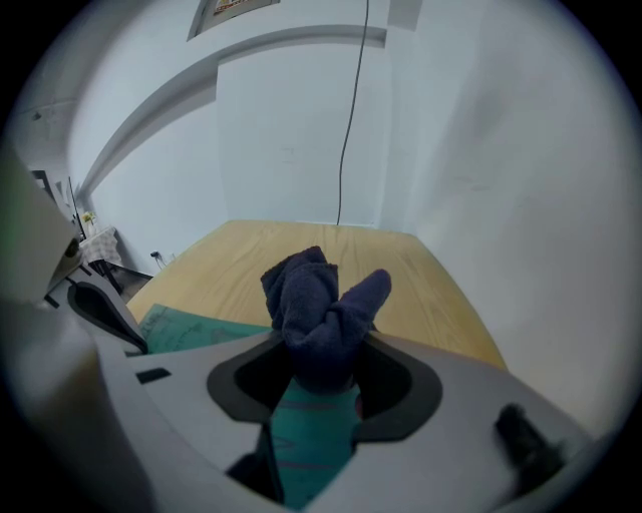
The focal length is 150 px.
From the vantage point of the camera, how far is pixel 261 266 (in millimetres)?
271

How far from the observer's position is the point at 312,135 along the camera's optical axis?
0.463m

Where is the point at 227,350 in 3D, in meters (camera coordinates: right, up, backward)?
(-0.052, -0.051, -0.066)

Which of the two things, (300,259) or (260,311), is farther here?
(260,311)

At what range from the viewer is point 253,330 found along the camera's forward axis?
0.431 ft

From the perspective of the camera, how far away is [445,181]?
28.7 cm

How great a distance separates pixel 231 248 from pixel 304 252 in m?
0.268

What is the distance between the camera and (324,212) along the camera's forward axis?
1.980ft

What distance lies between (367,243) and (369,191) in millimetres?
282

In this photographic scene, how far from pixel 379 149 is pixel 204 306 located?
650mm

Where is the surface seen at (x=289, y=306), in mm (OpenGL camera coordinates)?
(-23, -35, -101)

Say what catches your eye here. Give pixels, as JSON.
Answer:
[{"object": "thin cable", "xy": [352, 111]}]

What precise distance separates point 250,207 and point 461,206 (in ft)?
2.381

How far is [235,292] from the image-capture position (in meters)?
0.212

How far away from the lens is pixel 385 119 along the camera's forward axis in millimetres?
398

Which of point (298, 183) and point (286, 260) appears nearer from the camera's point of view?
point (286, 260)

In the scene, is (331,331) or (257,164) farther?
(257,164)

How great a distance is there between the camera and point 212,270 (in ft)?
0.813
